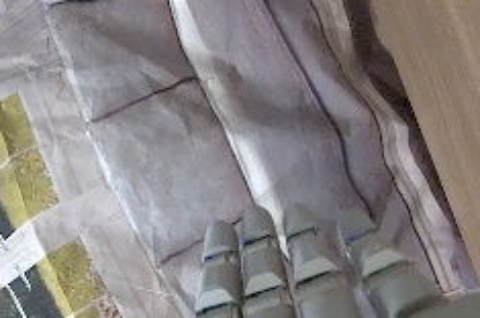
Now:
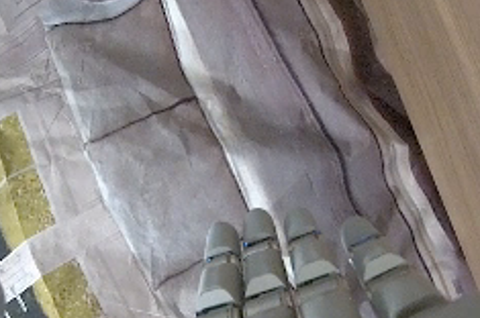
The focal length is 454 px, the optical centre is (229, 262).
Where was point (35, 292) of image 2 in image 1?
[40, 270]
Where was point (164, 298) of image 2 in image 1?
[166, 276]
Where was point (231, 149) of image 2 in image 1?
[232, 129]
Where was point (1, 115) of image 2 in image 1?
[2, 94]
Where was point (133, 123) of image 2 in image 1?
[135, 102]
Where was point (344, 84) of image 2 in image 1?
[344, 63]
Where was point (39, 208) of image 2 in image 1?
[43, 188]
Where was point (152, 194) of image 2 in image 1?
[154, 174]
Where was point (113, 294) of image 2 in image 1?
[116, 272]
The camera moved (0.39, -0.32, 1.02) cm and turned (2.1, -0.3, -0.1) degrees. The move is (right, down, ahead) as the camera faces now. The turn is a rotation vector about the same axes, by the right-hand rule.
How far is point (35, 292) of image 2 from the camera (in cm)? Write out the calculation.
Match in image 1: (40, 270)
Lens distortion: small
Corrected for the turn = (40, 270) rotated by (-2.1, 0.3, 0.1) degrees = (43, 286)
Parallax in x = 43 − 35 = 8 px, too small to triangulate
Depth ≈ 53.4 cm
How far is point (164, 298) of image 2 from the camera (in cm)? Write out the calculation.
Match in image 1: (166, 276)
Lens distortion: small
Corrected for the turn = (166, 276) rotated by (-2.1, 0.3, 0.1) degrees = (168, 293)
Parallax in y = 293 − 298 = -5 px, too small to triangulate
Depth ≈ 55.5 cm
